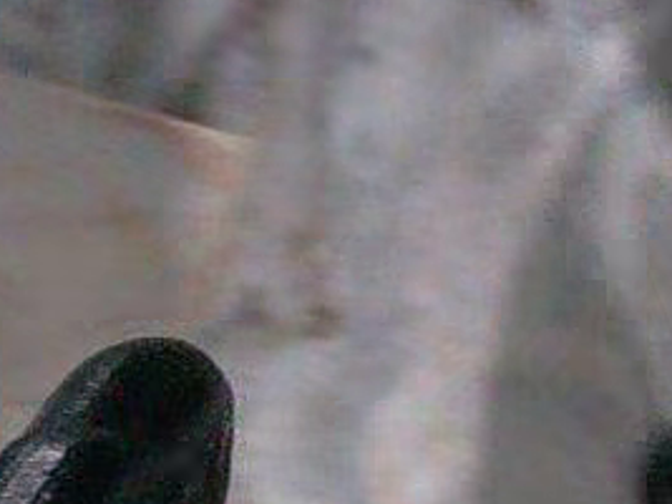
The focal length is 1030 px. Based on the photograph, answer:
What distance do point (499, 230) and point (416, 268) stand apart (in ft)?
0.195

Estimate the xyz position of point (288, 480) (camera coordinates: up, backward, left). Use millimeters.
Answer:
(-137, -617, 28)

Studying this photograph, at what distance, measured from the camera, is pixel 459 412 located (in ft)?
2.058

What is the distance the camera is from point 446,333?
0.641 metres

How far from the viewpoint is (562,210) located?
2.167ft

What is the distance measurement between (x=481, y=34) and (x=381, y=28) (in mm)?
67

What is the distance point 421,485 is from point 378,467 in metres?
0.028

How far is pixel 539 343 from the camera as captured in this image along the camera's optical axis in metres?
0.637

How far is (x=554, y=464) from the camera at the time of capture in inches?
24.30

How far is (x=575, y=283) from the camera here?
64.8 cm

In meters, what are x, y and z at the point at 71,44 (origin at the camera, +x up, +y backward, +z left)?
(0.130, -0.700, 0.165)

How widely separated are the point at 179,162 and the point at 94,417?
0.602 metres

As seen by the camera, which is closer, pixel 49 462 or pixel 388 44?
pixel 49 462

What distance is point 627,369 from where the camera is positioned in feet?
2.074

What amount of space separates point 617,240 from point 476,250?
9.3 centimetres

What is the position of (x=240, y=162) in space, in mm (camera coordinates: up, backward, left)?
(55, -673, 58)

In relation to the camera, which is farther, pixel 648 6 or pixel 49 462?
pixel 648 6

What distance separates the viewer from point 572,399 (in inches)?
24.73

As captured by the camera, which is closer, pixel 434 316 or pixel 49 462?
pixel 49 462

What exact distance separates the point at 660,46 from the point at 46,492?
26.97 inches

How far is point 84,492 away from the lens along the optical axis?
71 millimetres
